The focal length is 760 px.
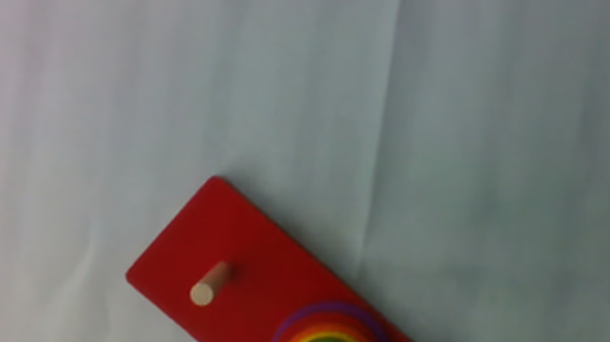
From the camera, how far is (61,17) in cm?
32.9

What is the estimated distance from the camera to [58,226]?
1.086 ft

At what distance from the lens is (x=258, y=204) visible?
32.9 centimetres

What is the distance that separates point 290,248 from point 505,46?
0.413 feet

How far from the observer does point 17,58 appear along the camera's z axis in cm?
33.0

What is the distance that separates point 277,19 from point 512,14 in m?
0.101

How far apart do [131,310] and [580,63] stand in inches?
8.68

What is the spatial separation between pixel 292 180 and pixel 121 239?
0.077m

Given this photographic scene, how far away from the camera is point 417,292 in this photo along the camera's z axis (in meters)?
0.329

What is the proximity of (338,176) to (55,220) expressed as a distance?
12.2cm

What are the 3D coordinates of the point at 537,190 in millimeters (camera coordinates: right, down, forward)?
(101, 8, 328)

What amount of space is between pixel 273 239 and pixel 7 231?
114mm

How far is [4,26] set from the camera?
0.329 m

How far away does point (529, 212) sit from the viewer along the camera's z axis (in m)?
0.328

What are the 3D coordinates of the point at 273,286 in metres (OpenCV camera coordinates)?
(-0.013, 0.049, 0.321)

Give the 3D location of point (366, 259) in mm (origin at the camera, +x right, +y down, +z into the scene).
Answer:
(27, 39, 329)

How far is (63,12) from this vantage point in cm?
32.9

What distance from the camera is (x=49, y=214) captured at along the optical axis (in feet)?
1.086
